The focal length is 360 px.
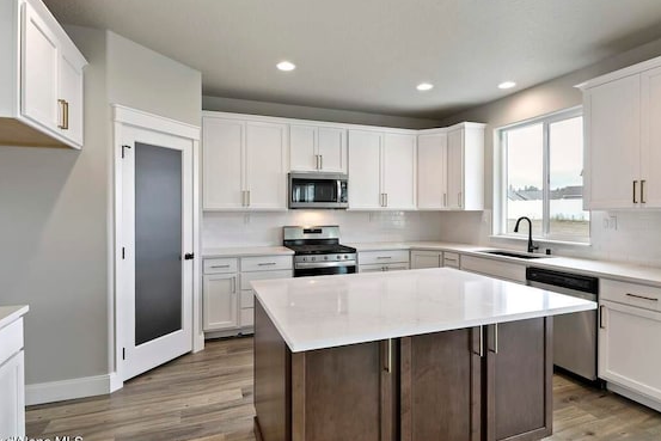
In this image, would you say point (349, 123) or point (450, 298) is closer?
point (450, 298)

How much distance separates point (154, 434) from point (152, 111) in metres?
2.37

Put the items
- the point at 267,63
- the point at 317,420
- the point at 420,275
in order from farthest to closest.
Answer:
the point at 267,63 > the point at 420,275 > the point at 317,420

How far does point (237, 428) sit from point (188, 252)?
167 centimetres

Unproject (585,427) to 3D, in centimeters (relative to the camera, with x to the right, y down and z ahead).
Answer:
(159, 128, 223)

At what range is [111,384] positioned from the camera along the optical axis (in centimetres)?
278

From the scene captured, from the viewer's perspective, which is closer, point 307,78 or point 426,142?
point 307,78

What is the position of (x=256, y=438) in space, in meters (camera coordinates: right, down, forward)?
(-0.44, 1.30, 2.22)

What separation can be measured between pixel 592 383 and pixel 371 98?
3507 mm

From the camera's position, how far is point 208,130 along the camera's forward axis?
3.94 m

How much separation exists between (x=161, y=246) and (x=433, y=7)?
2822 millimetres

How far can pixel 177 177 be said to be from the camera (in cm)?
332

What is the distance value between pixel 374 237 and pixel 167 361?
2.90m

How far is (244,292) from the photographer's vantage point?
3.89 m

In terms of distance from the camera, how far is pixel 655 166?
8.00ft

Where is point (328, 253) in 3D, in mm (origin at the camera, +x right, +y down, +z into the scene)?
(-20, 376, 4134)

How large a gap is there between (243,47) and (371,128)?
2.13 m

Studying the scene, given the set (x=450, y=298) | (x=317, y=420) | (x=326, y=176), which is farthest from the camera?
(x=326, y=176)

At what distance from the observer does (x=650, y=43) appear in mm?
2690

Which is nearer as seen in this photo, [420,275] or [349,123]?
[420,275]

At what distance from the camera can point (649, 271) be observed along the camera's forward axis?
254 centimetres

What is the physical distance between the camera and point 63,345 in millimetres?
2680

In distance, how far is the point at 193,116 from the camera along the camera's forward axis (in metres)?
3.42
